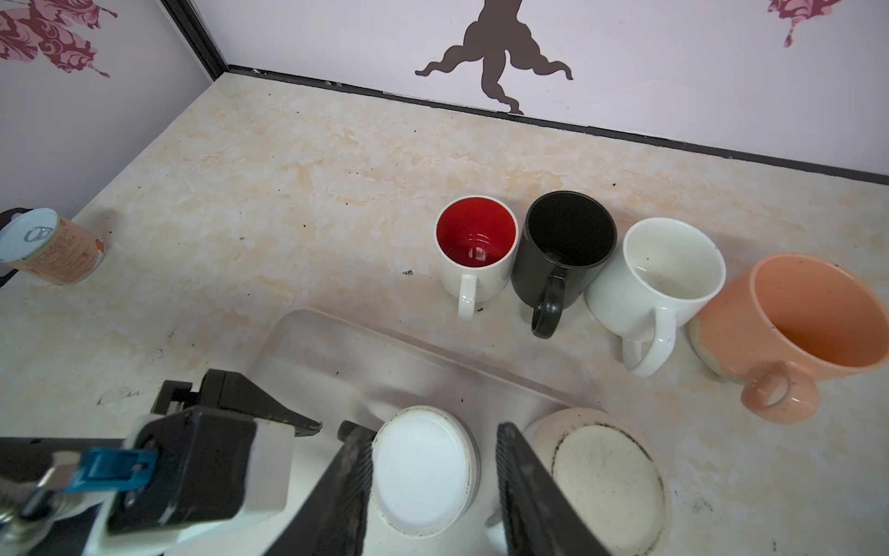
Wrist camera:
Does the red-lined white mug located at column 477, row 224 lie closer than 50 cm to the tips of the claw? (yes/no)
Yes

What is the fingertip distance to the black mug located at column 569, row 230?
About 28.7 cm straight-line.

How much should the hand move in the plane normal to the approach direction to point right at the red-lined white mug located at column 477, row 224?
You'd move 5.6 cm right and 3.4 cm down.

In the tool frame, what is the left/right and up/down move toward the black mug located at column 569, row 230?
Move 14.9 cm right and 3.0 cm down.

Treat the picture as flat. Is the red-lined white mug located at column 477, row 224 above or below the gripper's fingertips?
In the picture, the red-lined white mug located at column 477, row 224 is above the gripper's fingertips.

